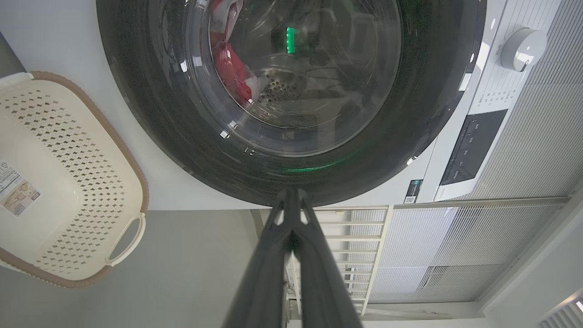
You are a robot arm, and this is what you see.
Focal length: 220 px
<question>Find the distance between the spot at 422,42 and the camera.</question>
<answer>Depth: 285 millimeters.</answer>
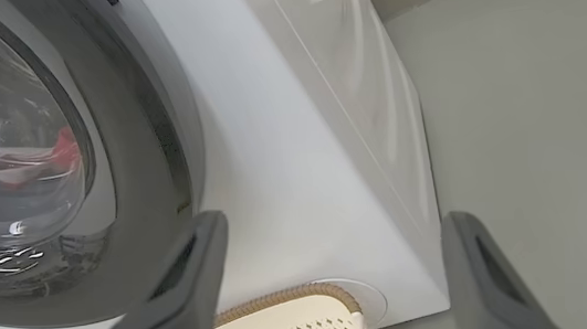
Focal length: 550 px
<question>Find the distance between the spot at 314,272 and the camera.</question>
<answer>Depth: 570 millimeters.</answer>
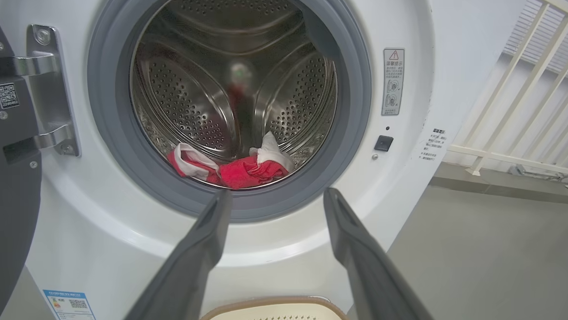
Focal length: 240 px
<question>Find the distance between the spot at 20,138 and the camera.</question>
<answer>Depth: 205 millimeters.</answer>
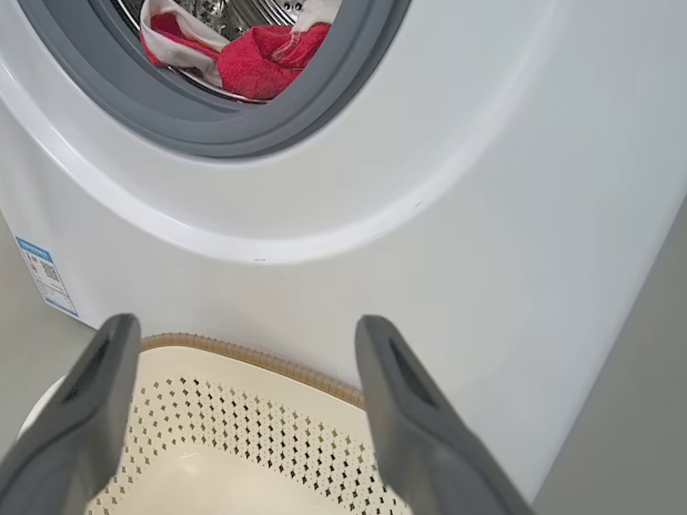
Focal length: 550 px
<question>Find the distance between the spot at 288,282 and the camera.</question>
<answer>Depth: 414 millimeters.</answer>
